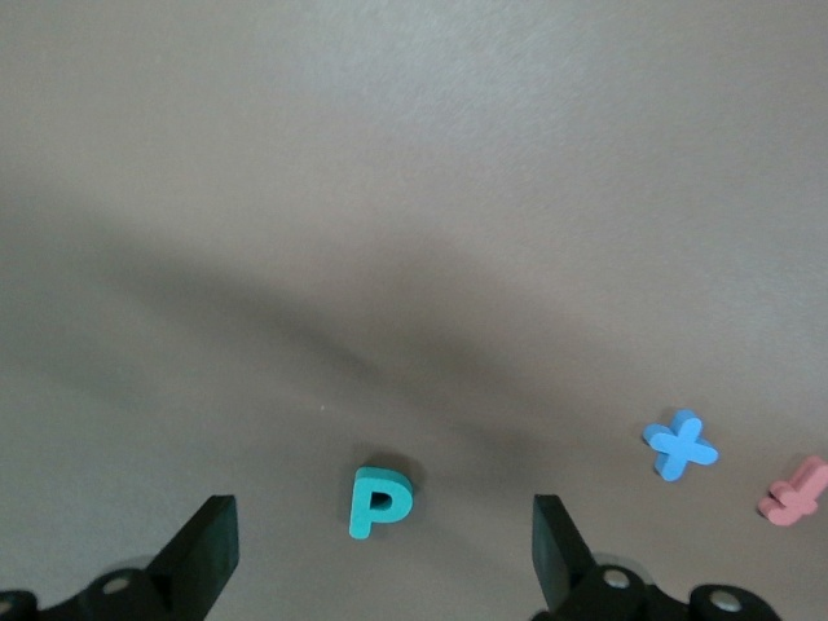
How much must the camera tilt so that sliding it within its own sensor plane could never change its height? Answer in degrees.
About 16 deg.
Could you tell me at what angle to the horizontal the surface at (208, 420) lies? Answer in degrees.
About 0 deg.
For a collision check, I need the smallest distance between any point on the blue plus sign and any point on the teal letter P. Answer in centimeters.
About 9.6 centimetres.
